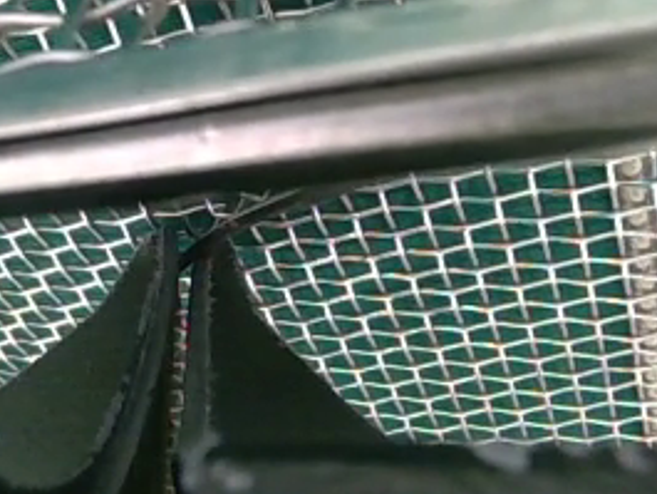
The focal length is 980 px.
In the actual world, pixel x=120, y=299 is how far from pixel x=26, y=395?
=> It comes to 2.9 cm.
Depth reading at pixel x=120, y=299?
=> 11.3 cm.
Please report the distance between the lens and pixel x=154, y=328.
=> It's roughly 10.2 cm from the lens.
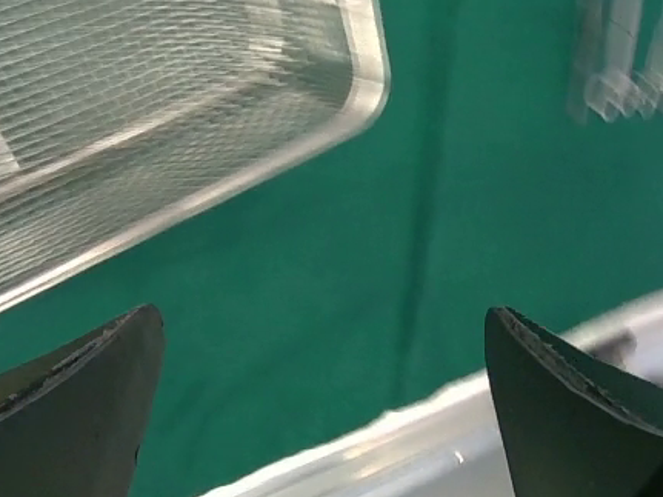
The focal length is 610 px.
In the actual world, pixel x=313, y=162 is how far from pixel x=489, y=231?
=> It comes to 18.8 cm.
Depth reading at pixel x=59, y=362?
=> 10.5 cm.
Please report the distance between the lens and pixel x=585, y=159.
=> It's roughly 52.6 cm from the lens.
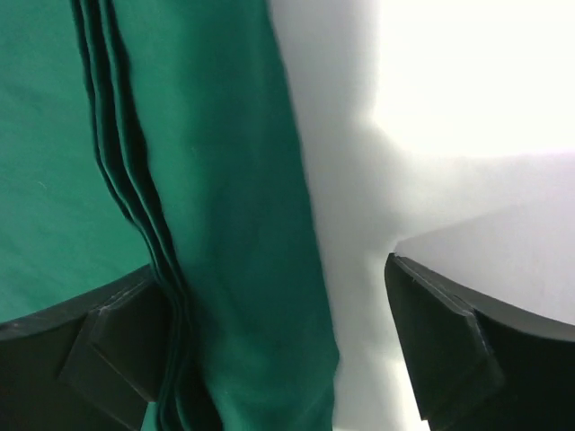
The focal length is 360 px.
In the actual world, pixel x=280, y=293 is how far from pixel x=255, y=247?
=> It comes to 2.2 cm.
Depth reading at pixel x=280, y=293?
=> 13.0 cm.
Please report the distance between the lens and pixel x=148, y=214.
=> It's roughly 11.4 cm from the lens.
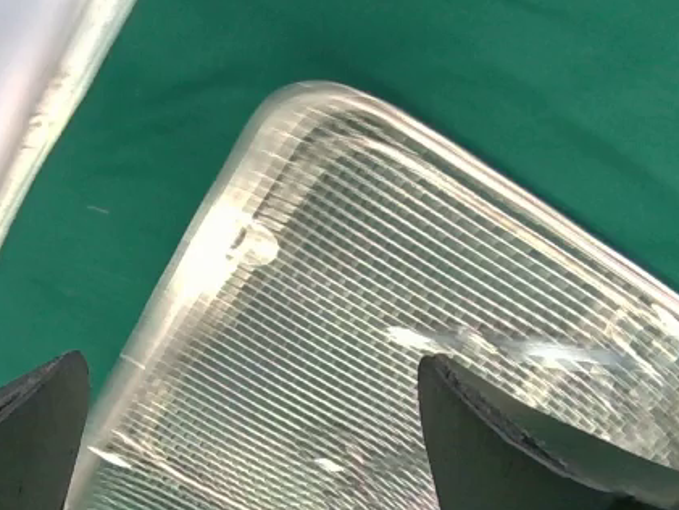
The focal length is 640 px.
In the actual world, pixel x=79, y=233 is how far from pixel x=310, y=271?
=> It comes to 11.2 cm.
Depth reading at pixel x=270, y=404?
=> 32.5 cm.
Please report the distance between the lens and pixel x=310, y=271.
=> It's roughly 30.0 cm from the lens.
